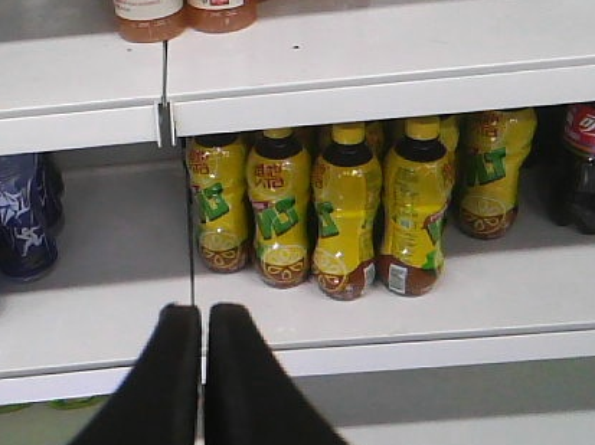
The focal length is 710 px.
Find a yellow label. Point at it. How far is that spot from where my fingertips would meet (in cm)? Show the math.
Where the fingertips would meet: at (204, 356), depth ≈ 12.0 cm
Yellow label: at (418, 187), depth ≈ 67.8 cm
Forward = object depth - fingertip depth = 67.8 - 12.0 = 55.8 cm
Right of the fingertips ≈ 20.3 cm
Down from the fingertips ≈ -2.1 cm
Total distance = √(forward² + right² + down²) = √(55.8² + 20.3² + (-2.1)²) = 59.4 cm
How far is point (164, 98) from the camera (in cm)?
55.8
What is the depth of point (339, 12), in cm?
65.7
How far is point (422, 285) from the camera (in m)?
0.746
